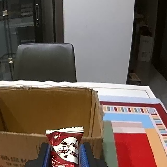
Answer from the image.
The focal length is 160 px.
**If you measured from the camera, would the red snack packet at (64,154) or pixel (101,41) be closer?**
the red snack packet at (64,154)

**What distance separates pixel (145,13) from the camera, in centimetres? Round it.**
337 centimetres

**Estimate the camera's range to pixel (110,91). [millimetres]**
644 millimetres

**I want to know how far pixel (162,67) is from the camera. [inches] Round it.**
113 inches

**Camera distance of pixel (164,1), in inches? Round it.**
105 inches

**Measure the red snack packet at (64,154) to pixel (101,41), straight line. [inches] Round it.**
52 inches

